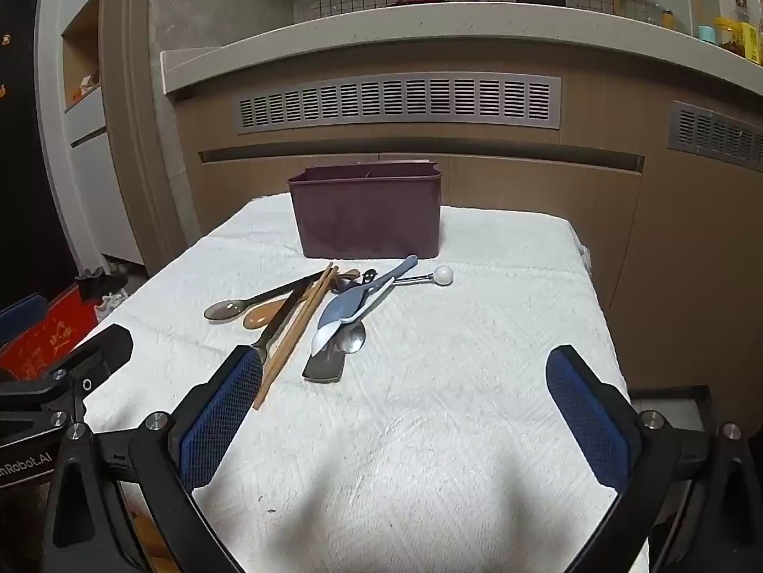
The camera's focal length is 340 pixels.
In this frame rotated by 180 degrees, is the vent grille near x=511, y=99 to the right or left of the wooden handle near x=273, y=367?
left
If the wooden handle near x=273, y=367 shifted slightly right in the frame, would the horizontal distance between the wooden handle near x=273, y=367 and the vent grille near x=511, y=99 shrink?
yes
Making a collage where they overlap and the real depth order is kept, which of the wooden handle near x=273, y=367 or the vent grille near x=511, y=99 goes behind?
the vent grille
